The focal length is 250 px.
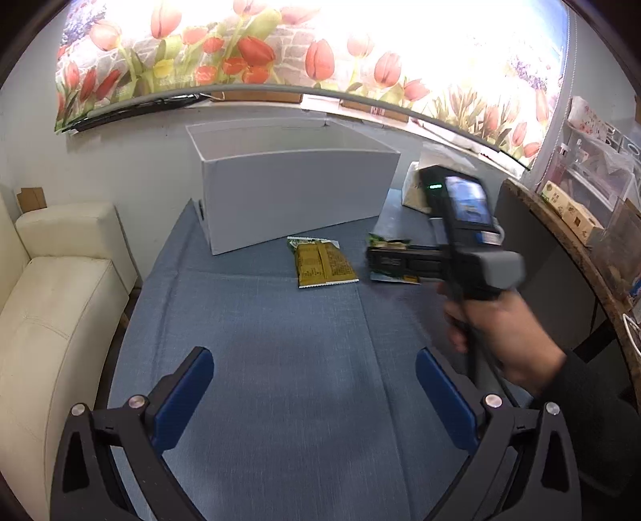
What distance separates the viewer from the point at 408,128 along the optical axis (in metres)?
0.537

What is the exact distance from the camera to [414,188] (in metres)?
0.427

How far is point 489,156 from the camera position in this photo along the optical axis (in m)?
0.637

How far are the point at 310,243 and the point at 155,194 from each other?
55.5cm

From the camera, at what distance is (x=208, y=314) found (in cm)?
22.6

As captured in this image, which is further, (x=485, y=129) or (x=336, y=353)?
(x=485, y=129)

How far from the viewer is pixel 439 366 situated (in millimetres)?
88

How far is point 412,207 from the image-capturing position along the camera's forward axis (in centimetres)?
45.7

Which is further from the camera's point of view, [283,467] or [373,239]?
[373,239]

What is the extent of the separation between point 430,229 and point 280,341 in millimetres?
348

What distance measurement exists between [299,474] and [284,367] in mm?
95

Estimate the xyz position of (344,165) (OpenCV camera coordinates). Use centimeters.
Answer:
(3.5, -14.2, 29.0)

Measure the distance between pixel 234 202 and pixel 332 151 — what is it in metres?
0.128

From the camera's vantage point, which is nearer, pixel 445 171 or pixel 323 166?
pixel 445 171

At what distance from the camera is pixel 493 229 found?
0.191 metres

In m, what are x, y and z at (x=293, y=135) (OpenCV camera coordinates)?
(-0.046, -0.275, 0.421)

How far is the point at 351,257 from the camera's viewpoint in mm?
319

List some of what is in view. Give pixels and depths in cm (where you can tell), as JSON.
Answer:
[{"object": "green packet", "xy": [386, 242]}, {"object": "box", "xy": [296, 196], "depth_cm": 28.8}, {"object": "cream sofa", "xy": [52, 304]}, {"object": "yellow packet", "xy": [322, 264], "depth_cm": 28.3}, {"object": "cluttered wooden shelf", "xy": [565, 233]}]
